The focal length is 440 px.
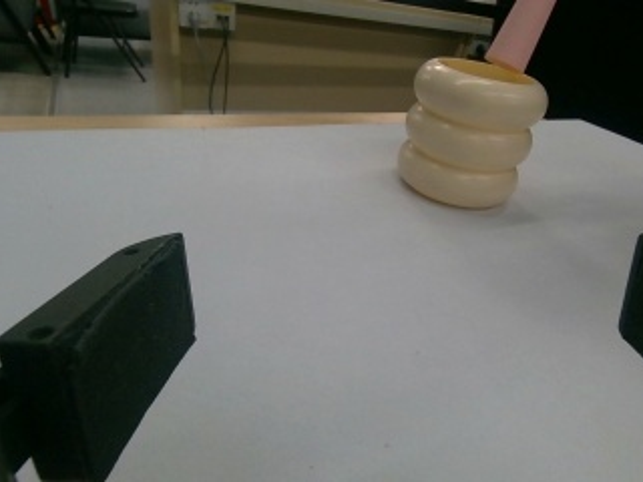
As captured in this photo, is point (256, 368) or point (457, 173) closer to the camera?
point (256, 368)

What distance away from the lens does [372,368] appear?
19.5 cm

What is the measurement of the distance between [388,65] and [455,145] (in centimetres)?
151.5

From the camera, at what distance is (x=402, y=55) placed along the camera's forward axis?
1.69m

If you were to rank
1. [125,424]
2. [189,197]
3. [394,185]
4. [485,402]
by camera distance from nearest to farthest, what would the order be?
[125,424] → [485,402] → [189,197] → [394,185]

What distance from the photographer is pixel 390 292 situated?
243 millimetres

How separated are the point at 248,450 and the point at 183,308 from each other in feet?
0.30

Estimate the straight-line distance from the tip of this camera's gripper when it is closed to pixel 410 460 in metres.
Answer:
0.09

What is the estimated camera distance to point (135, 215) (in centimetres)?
28.0

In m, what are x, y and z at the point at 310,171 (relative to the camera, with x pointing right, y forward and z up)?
(-0.008, 0.369, 0.058)

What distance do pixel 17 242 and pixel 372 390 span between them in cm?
20.2

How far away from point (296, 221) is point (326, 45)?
57.77 inches

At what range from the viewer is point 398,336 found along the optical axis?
0.21 metres

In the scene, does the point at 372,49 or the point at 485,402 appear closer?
the point at 485,402

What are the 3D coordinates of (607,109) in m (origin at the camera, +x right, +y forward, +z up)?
(0.613, 0.878, 0.282)

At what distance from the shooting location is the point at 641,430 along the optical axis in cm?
17.9

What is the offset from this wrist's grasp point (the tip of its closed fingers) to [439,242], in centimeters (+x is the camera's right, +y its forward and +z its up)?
(6.2, 18.6, 0.1)

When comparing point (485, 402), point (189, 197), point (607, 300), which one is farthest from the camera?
point (189, 197)

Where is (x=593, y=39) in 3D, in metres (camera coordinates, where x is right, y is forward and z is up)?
(0.594, 0.897, 0.442)

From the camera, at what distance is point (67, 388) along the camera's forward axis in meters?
0.06

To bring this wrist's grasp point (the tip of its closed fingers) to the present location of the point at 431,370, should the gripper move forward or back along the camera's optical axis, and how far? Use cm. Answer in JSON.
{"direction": "forward", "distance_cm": 8.7}

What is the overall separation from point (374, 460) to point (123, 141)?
1.069 ft

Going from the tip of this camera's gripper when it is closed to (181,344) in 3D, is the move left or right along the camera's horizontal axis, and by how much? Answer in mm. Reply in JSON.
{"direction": "left", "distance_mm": 47}

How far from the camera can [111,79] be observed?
2985mm

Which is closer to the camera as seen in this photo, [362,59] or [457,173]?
[457,173]

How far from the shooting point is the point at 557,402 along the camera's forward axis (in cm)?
18.8

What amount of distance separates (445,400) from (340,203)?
177 millimetres
